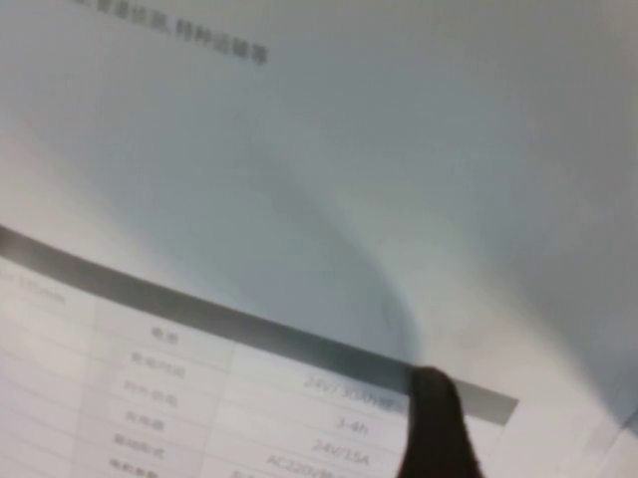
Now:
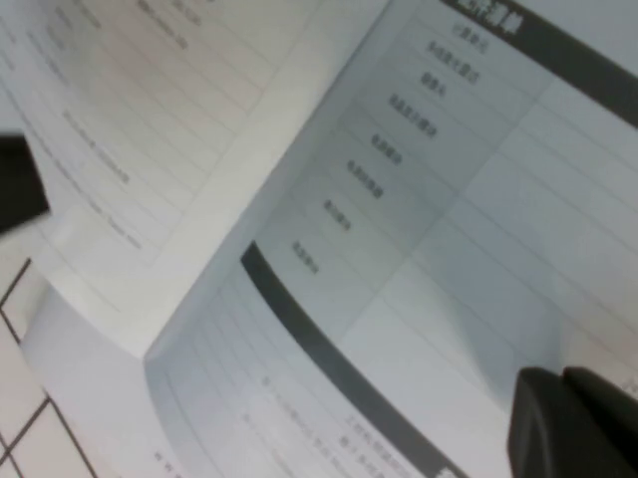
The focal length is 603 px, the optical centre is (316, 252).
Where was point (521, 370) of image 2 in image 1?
on the gripper
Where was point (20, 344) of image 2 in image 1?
out of view
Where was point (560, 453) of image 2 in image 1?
on the gripper
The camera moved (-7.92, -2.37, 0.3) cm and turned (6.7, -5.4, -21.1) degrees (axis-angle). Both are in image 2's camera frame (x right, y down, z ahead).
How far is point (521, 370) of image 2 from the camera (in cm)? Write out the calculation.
Match in image 1: it moves with the camera, so can't triangulate
Estimated depth ≈ 11.5 cm
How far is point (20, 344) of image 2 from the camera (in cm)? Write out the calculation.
Match in image 1: out of view, so can't triangulate
Estimated depth ≈ 26.2 cm
